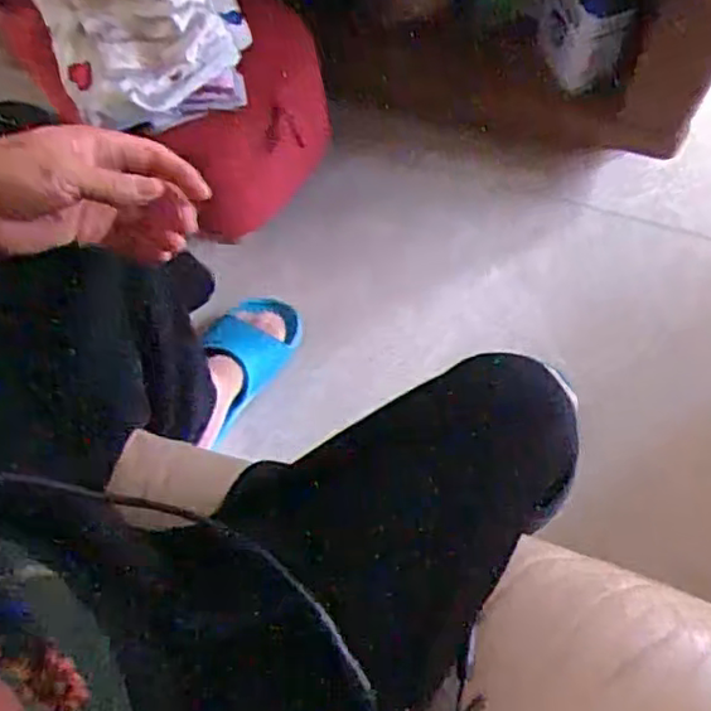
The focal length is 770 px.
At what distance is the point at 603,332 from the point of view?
3.297 ft

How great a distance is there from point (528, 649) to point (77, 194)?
39.0 centimetres

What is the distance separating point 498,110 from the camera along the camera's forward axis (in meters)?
1.013

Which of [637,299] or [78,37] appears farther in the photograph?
[637,299]

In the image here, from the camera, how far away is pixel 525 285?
103.4 centimetres

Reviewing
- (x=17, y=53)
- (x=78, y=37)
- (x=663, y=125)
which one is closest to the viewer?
(x=78, y=37)

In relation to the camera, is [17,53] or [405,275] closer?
[17,53]

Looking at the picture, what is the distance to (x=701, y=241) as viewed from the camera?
97.0cm

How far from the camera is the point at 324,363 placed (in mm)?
1086

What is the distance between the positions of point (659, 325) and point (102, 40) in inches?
28.18

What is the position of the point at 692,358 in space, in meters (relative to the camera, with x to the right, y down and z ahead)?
(0.442, 0.004, 0.983)

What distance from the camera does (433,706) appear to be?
441 mm

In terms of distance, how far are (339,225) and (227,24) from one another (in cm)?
33.9

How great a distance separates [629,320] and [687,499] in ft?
0.793

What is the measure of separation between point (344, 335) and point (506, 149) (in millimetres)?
341

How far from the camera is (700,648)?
0.479 meters

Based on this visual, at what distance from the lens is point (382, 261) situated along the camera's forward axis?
3.484 ft

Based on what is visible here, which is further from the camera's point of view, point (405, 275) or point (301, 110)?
point (405, 275)

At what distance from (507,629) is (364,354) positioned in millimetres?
649

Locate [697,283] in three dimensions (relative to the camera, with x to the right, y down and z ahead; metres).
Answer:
(0.443, -0.093, 0.974)

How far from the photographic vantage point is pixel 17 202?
48.1cm

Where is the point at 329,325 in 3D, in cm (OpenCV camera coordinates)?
(-3.4, -4.0, 108.4)

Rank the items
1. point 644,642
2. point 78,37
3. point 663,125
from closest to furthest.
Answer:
point 644,642
point 78,37
point 663,125
